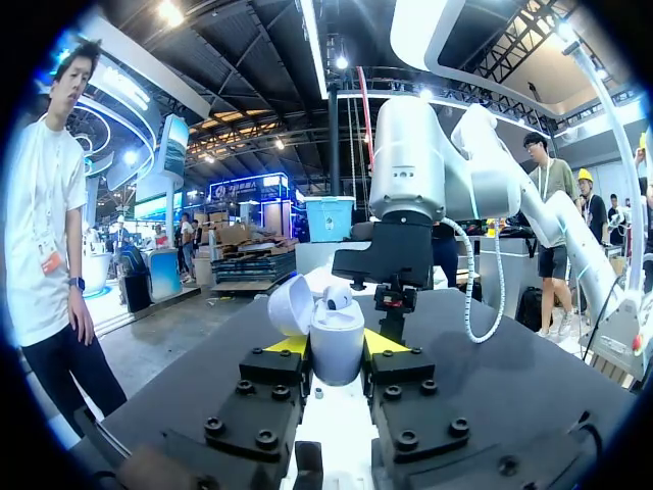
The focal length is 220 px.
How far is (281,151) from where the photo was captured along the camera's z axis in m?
5.560

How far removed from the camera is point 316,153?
5.599 metres

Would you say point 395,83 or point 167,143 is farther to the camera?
point 395,83

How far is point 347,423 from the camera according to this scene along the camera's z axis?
0.168 metres

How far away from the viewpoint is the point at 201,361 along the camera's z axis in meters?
0.271

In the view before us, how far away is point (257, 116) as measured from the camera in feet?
16.090

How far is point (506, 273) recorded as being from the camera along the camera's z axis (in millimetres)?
1572

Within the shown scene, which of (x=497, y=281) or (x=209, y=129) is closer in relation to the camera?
(x=497, y=281)

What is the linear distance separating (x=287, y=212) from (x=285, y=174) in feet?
3.790

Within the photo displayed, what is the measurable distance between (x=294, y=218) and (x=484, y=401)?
17.955 ft

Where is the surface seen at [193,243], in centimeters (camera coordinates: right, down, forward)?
(-284.6, -12.8, 359.8)

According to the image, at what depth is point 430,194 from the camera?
207 mm

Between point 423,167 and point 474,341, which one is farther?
point 474,341

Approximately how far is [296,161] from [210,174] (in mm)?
2679

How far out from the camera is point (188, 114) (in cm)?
253.9

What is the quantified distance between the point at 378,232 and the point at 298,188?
583.2 cm

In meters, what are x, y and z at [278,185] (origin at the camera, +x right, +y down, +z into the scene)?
(-1.536, -1.701, 5.342)

